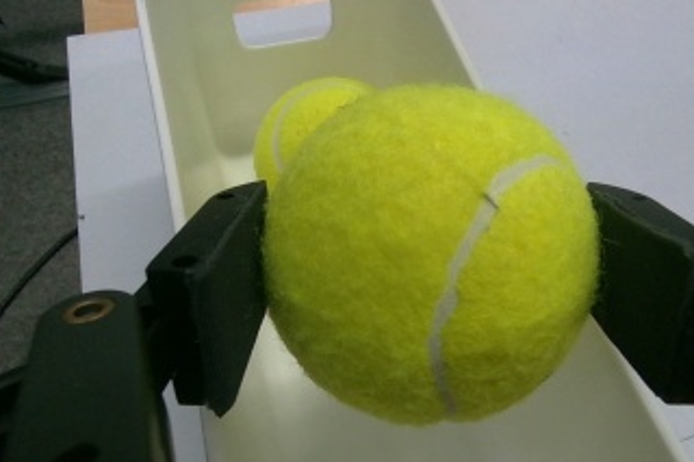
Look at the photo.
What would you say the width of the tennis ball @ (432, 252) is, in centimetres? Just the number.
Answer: 5.5
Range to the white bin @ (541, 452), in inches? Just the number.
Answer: 6.3
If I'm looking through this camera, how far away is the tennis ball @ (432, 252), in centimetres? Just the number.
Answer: 6.3
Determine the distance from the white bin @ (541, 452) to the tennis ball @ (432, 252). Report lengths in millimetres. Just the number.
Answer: 125
